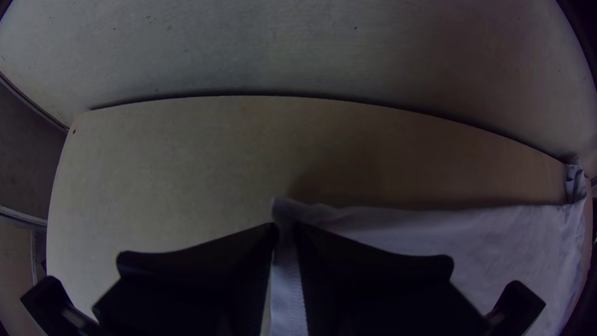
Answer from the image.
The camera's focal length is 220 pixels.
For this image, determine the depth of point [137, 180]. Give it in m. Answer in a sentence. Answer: Along the camera's viewing axis, point [137, 180] is 0.138 m out.
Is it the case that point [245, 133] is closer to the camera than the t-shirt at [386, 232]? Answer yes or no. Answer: No.
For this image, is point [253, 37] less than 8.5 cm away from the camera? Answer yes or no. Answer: No.
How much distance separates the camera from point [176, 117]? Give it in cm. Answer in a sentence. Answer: The estimated depth of point [176, 117] from the camera is 15.4 cm.
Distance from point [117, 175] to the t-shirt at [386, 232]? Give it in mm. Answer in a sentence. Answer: Taking depth into account, the t-shirt at [386, 232] and point [117, 175] are 207 mm apart.
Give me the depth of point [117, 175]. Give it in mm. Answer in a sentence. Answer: The distance between the lens and point [117, 175] is 141 mm.
